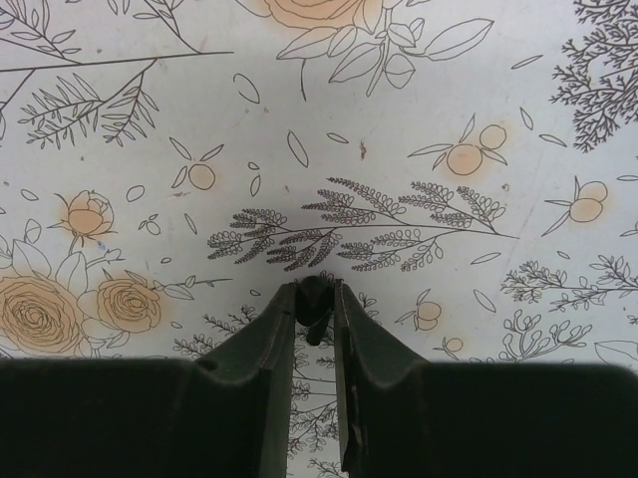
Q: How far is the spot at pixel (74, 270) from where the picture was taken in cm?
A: 15.3 centimetres
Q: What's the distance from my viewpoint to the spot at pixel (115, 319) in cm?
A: 16.1 centimetres
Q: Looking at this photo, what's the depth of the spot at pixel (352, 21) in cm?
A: 11.5 centimetres
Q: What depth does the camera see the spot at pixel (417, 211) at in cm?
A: 13.8 centimetres
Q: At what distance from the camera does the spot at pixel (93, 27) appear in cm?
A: 11.8 centimetres
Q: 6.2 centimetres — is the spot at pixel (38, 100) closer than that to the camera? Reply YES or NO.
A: NO
